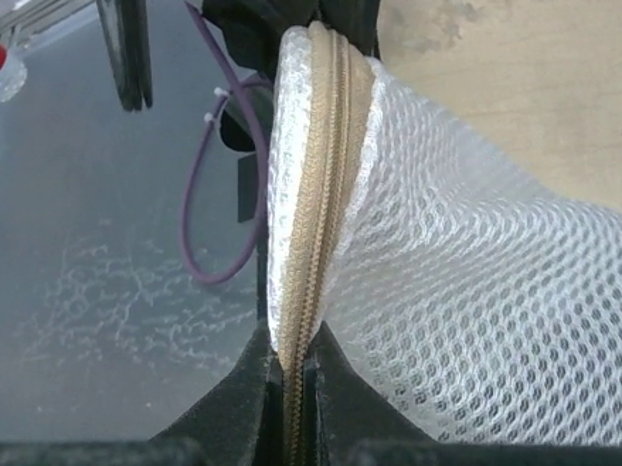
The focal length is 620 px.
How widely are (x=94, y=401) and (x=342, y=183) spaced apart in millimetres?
450

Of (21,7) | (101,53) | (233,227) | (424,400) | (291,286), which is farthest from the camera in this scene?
(21,7)

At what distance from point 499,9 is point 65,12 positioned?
23.76 inches

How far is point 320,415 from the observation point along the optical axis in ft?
0.28

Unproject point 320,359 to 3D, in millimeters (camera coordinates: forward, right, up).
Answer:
(111, 2, -23)

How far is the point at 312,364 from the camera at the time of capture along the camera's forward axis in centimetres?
10.8

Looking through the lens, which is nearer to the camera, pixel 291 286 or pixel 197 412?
pixel 197 412

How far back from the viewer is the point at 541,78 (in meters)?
0.45

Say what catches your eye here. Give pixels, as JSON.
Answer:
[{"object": "mesh laundry bag", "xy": [524, 313]}]

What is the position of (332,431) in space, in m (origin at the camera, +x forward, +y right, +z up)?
(0.078, 0.003, -0.026)

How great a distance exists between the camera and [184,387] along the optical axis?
46.7cm

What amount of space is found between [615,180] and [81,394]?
443mm

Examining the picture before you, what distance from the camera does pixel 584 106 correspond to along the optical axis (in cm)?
42.0

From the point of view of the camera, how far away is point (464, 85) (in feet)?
1.56

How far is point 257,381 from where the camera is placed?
0.10 m

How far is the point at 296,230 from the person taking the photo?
0.388ft

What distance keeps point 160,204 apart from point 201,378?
0.606ft

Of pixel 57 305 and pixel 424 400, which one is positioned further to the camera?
pixel 57 305
